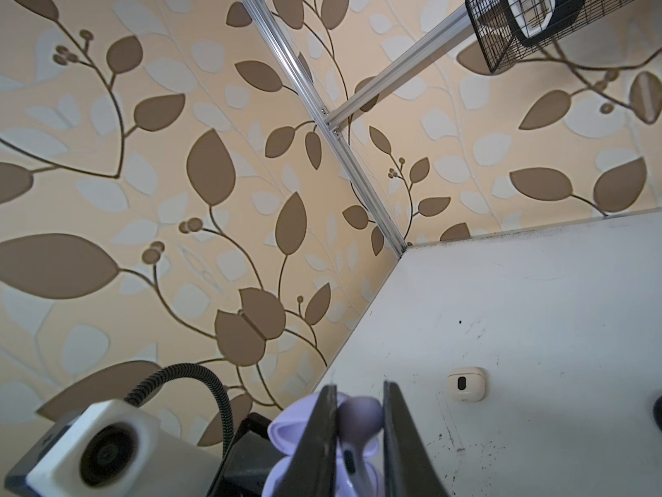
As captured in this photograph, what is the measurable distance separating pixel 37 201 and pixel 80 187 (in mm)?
53

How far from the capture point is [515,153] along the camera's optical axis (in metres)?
0.524

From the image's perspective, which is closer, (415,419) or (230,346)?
(415,419)

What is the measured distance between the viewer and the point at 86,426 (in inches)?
5.12

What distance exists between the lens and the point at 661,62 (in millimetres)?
335

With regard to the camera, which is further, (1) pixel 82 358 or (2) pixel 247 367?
(2) pixel 247 367

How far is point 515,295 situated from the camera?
1.532 ft

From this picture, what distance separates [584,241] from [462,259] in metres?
0.230

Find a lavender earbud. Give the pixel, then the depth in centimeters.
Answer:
(360,415), 8.3 centimeters

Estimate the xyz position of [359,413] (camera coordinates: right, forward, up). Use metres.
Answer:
(0.009, 0.084, -0.046)

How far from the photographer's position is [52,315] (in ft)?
1.549

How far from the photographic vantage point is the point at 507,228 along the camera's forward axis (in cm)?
63.0

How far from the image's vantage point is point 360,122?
72.2 cm

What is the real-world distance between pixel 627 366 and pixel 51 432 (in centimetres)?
50.0

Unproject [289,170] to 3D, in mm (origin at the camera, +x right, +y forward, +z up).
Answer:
(-102, 723, 188)

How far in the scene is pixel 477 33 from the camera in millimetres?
318

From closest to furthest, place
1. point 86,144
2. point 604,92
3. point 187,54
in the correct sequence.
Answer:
point 604,92, point 86,144, point 187,54

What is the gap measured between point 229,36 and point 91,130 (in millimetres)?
360
